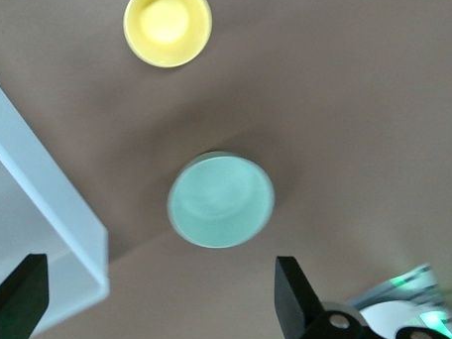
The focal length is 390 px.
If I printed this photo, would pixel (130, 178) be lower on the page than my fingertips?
no
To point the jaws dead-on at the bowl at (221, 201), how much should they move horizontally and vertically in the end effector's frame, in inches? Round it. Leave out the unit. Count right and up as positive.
(2, -3)
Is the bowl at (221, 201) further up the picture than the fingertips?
yes
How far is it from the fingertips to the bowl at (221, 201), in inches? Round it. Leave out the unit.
14
